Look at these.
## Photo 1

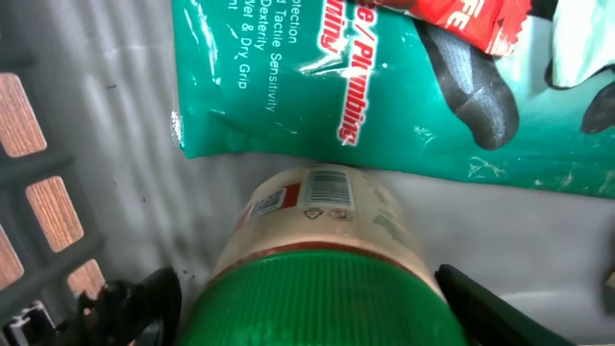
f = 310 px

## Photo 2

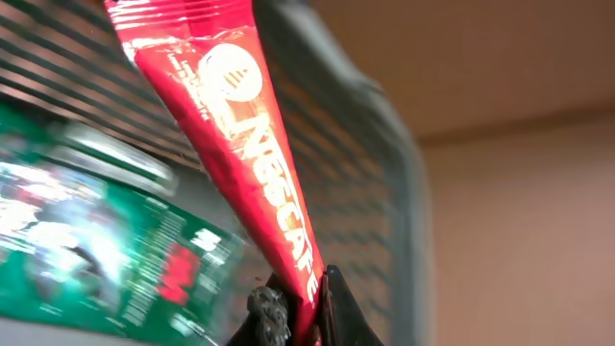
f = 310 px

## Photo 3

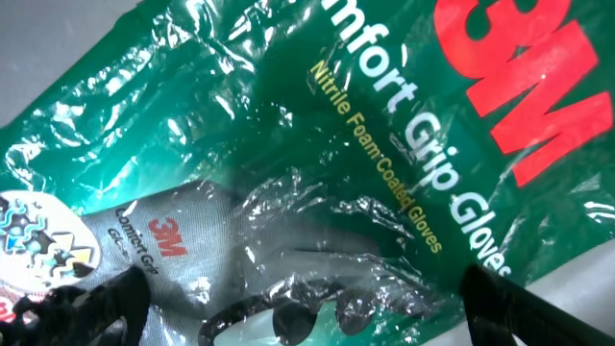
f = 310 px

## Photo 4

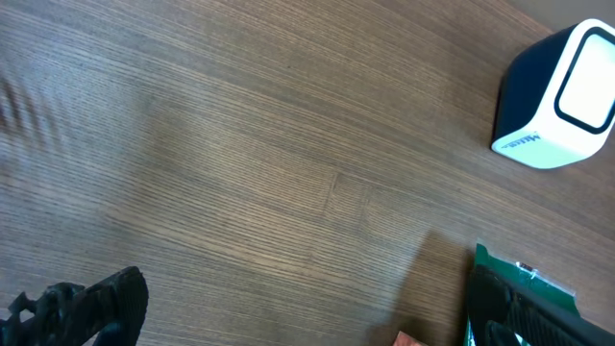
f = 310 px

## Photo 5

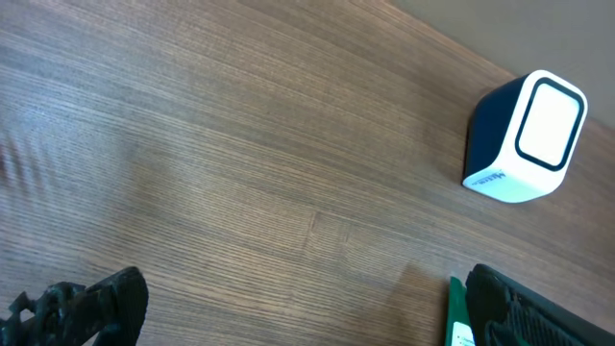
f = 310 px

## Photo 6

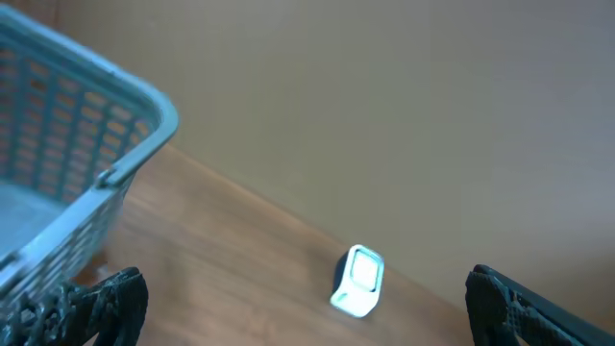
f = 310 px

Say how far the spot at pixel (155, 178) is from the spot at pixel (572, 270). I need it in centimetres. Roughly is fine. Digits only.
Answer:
101
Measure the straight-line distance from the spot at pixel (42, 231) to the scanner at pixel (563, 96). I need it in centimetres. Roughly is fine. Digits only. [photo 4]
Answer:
44
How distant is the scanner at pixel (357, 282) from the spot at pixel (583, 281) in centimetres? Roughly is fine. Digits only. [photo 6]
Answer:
60
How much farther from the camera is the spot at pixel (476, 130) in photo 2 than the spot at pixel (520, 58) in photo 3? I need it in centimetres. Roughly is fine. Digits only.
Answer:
46
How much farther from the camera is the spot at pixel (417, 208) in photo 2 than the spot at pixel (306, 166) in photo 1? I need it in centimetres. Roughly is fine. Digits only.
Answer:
21
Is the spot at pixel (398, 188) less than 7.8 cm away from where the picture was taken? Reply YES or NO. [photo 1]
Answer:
NO
